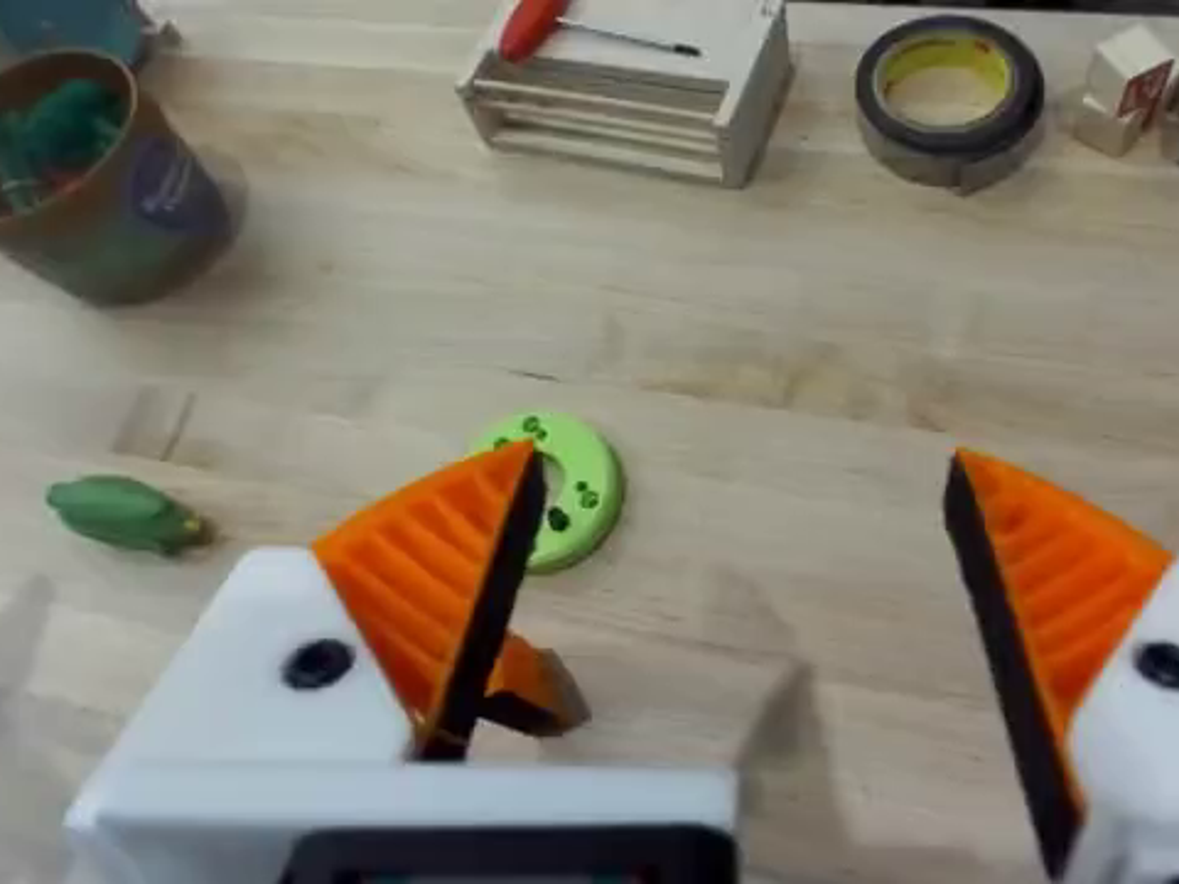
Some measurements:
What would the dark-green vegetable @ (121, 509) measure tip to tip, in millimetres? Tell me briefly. The real-world length of the dark-green vegetable @ (121, 509) comes to approximately 88 mm.
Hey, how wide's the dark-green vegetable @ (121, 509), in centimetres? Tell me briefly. The dark-green vegetable @ (121, 509) has a width of 3.7 cm.
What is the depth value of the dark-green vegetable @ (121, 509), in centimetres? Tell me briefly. The dark-green vegetable @ (121, 509) sits 48.2 cm from the camera.
